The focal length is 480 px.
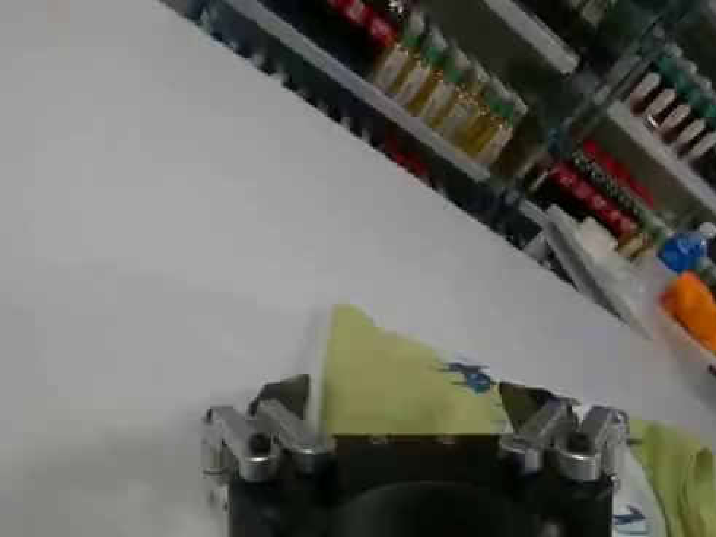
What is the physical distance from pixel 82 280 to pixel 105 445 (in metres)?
0.07

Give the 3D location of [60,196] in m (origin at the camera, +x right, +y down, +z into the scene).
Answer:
(-0.131, -0.032, 0.216)

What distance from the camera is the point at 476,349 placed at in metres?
0.34

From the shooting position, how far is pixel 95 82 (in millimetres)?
296

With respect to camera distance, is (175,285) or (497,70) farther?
(497,70)

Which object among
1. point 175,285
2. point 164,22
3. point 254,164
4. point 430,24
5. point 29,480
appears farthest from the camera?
point 430,24

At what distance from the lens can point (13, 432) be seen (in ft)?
0.47

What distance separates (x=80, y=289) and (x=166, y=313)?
0.03 meters

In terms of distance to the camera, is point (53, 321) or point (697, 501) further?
point (697, 501)

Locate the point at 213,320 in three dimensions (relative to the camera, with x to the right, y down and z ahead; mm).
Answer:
(-64, 23, 216)

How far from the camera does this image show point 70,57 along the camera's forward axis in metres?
0.30

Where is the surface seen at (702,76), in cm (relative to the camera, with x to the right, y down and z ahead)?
(95.4, -53.1, 129.6)

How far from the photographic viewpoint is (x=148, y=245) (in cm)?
22.5

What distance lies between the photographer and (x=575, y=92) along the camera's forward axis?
1167mm

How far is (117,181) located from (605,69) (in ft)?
3.96

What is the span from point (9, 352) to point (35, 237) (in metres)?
0.06

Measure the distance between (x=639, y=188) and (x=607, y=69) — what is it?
1.646 feet

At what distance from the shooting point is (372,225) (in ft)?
1.25

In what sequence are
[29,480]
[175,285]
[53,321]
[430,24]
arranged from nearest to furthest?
[29,480], [53,321], [175,285], [430,24]

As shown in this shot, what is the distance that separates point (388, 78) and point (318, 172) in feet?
2.87

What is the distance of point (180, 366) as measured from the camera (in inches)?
7.48

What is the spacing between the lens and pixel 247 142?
357 millimetres

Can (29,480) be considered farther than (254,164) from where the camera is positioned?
No
